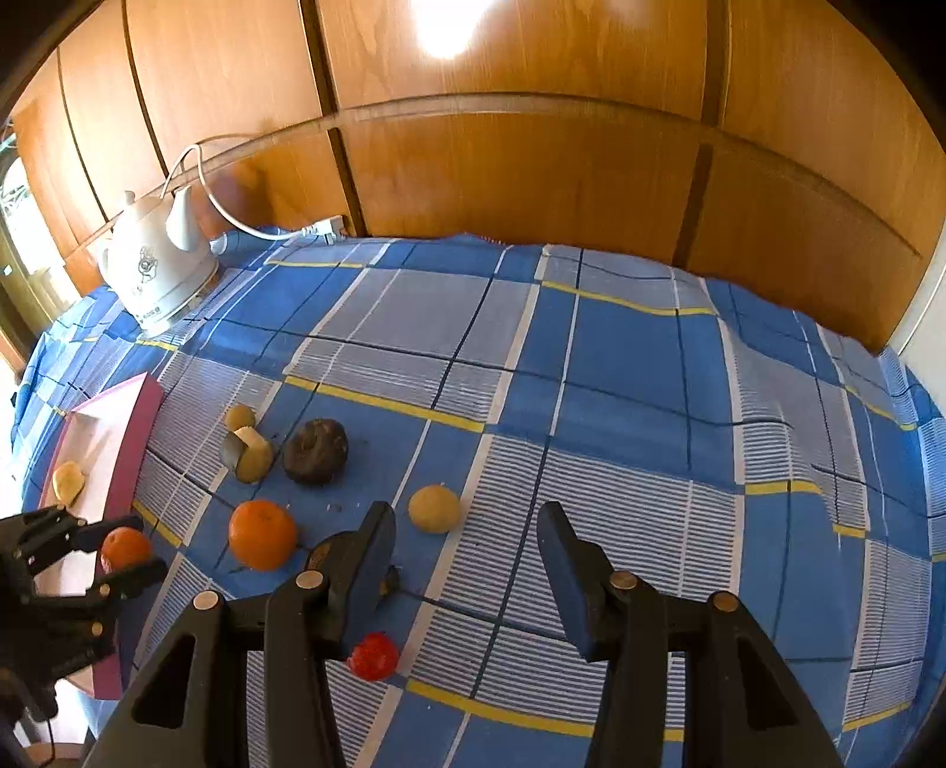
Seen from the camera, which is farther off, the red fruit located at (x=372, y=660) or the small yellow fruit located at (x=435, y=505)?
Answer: small yellow fruit
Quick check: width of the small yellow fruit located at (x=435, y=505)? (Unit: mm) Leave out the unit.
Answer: 27
